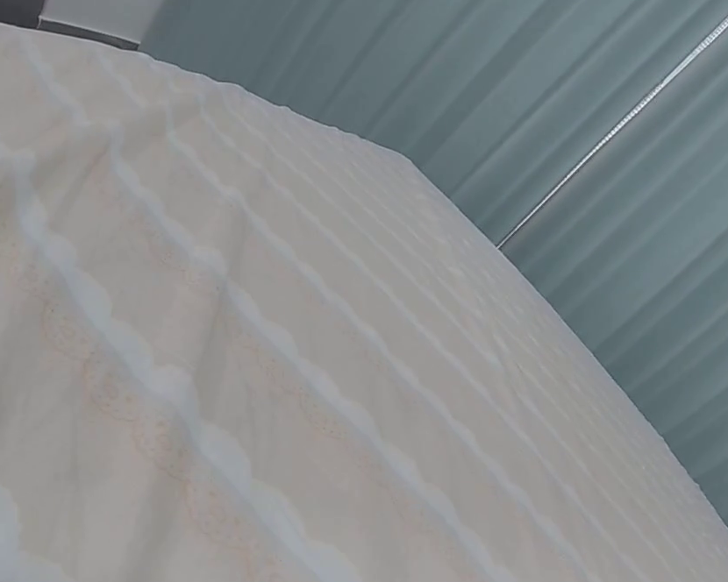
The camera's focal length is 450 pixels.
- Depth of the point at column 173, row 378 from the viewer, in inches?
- Approx. 6.4in
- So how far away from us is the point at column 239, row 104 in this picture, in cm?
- Approx. 52.6cm
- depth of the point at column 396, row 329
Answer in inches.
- Approx. 13.0in
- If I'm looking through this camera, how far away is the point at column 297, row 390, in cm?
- Approx. 20.5cm
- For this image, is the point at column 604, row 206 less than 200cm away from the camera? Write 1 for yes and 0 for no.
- 1
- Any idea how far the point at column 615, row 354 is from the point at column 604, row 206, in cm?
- Approx. 43.2cm
